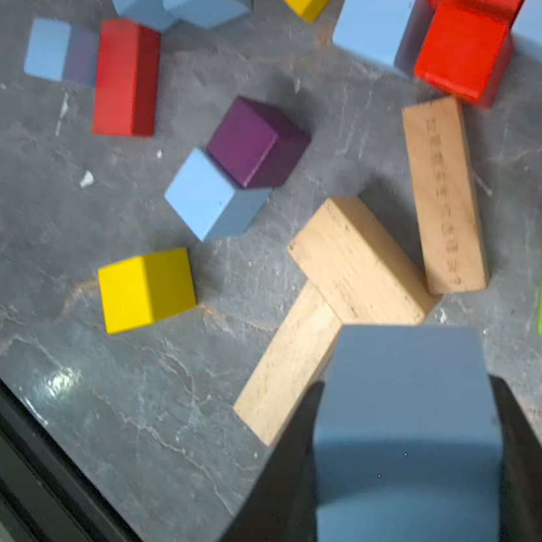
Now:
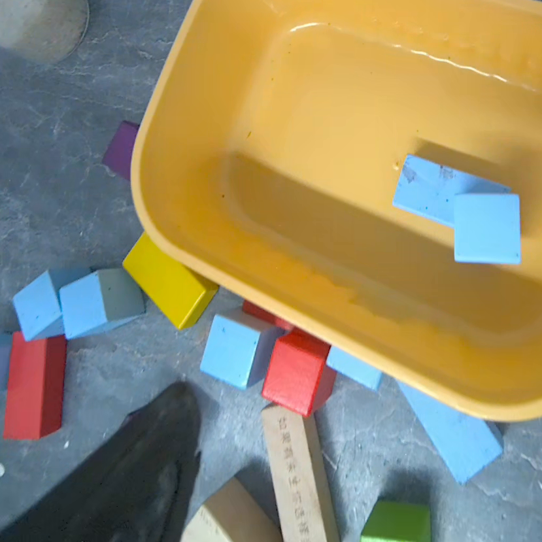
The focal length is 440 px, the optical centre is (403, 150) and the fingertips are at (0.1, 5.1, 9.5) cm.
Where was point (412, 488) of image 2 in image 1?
out of view
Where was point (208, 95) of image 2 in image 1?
out of view
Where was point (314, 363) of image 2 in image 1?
[492, 32]
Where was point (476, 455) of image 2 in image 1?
out of view
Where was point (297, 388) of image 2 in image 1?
[464, 67]
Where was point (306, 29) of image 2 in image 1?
out of view
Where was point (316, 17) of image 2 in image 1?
out of view
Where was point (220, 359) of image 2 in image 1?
[359, 28]
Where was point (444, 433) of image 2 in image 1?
out of view
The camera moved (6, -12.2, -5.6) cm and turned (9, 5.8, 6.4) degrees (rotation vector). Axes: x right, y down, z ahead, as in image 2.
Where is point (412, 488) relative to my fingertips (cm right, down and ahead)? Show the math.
Match in image 1: out of view, so can't triangulate
Estimated depth ≈ 23.7 cm
Right of the camera ≈ 0.5 cm
Down from the camera ≈ 17.0 cm
Offset = (right, down, depth) - fingertips = (0.5, 17.0, 23.7) - (0.1, 5.1, 9.5) = (0.4, 11.9, 14.2) cm
Between the fingers? no
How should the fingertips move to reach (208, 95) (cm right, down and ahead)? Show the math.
Match in image 1: out of view, so can't triangulate
Estimated depth ≈ 26.0 cm
Right of the camera ≈ -11.5 cm
Down from the camera ≈ -3.0 cm
Offset = (right, down, depth) - fingertips = (-11.5, -3.0, 26.0) - (0.1, 5.1, 9.5) = (-11.6, -8.1, 16.5) cm
Between the fingers? no
